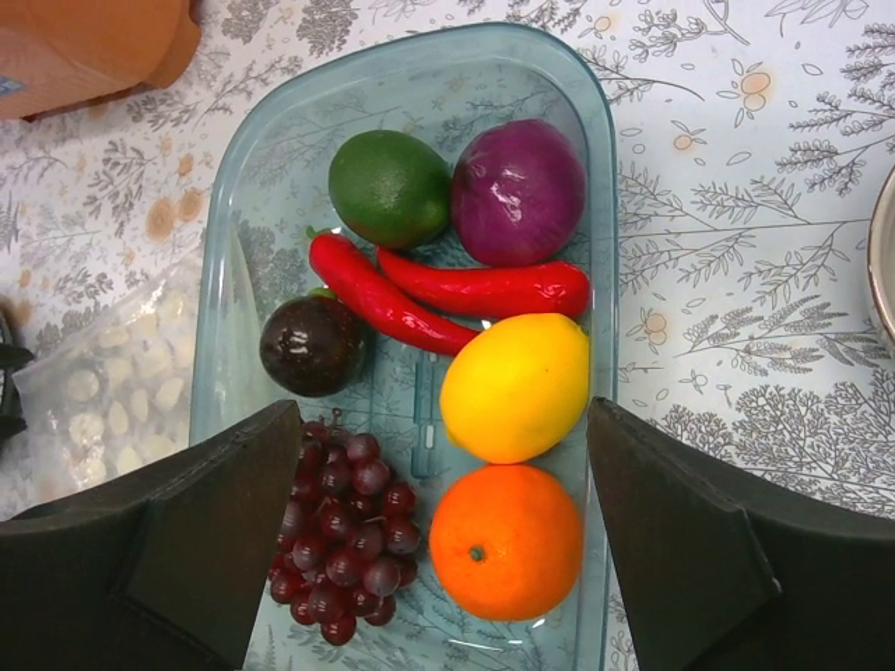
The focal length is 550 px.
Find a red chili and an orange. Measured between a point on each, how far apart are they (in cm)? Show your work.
Red chili: at (374, 299), depth: about 32.2 cm
Orange: at (505, 534), depth: about 24.3 cm
Difference in the image plane: about 13.0 cm
Depth difference = 32.2 - 24.3 = 7.9 cm
Straight-line distance = sqrt(difference in the image plane^2 + depth difference^2) = sqrt(13.0^2 + 7.9^2) = 15.2 cm
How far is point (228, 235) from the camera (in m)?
0.340
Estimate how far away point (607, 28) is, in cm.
31.3
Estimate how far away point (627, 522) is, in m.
0.115
